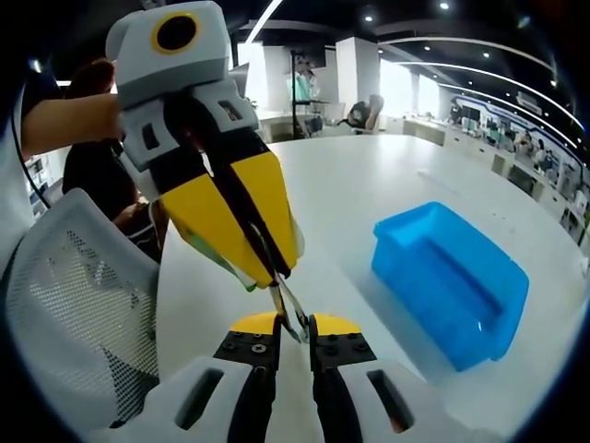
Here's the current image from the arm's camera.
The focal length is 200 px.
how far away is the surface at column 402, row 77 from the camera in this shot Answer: Roughly 122.0 inches.
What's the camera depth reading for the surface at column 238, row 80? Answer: Somewhere near 24.6 inches.
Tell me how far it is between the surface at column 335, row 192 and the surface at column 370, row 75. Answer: Straight line: 170.2 inches.
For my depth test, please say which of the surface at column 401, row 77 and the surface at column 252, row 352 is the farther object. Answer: My answer is the surface at column 401, row 77.
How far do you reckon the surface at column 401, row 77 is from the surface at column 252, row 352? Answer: roughly 209.8 inches
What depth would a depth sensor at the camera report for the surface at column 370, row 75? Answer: It's about 116.6 inches away.
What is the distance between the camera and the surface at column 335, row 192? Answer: It's roughly 13.3 inches from the lens.
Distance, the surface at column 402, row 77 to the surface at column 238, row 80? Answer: 186.6 inches or so.
